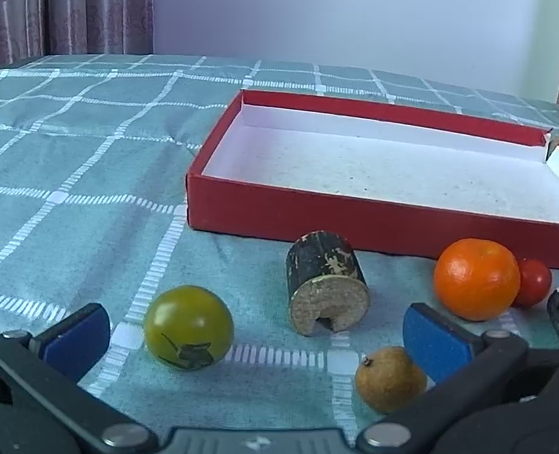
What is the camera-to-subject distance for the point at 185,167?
31.1 cm

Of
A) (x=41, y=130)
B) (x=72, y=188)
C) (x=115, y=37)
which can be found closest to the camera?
(x=72, y=188)

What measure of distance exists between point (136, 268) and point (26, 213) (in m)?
0.094

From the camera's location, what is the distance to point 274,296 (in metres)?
0.206

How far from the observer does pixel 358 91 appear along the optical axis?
526mm

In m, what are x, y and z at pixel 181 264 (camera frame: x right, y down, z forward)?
(-0.049, 0.019, 0.219)

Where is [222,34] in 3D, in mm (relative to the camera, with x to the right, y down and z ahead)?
(-164, -563, 1213)

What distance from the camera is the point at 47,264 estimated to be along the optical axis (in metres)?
0.204

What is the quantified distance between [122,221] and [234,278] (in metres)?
0.079

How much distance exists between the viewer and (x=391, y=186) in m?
0.312

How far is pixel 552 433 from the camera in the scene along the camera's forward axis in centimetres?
5.6

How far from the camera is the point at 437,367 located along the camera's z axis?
0.112 meters

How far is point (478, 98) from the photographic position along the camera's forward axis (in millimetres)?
611

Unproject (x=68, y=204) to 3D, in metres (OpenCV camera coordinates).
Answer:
(-0.131, -0.013, 0.256)

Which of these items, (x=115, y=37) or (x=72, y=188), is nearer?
(x=72, y=188)

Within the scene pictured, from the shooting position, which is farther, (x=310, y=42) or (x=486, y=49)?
(x=310, y=42)

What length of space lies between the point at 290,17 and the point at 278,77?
0.682 metres

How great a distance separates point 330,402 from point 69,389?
0.107 m

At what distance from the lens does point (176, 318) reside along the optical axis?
0.153 meters

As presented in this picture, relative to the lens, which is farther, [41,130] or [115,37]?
[115,37]

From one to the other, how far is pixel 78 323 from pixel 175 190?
179 mm

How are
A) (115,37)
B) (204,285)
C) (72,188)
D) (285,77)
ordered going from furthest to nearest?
(115,37), (285,77), (72,188), (204,285)

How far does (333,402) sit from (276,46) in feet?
3.867
